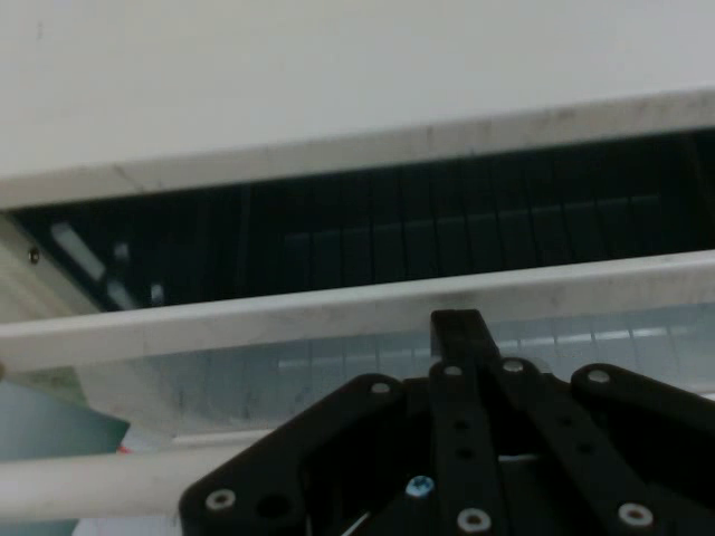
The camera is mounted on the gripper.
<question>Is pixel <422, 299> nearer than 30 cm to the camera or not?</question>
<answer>Yes.</answer>
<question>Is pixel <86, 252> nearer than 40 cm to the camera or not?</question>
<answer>Yes.</answer>
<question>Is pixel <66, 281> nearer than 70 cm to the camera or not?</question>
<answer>Yes.</answer>
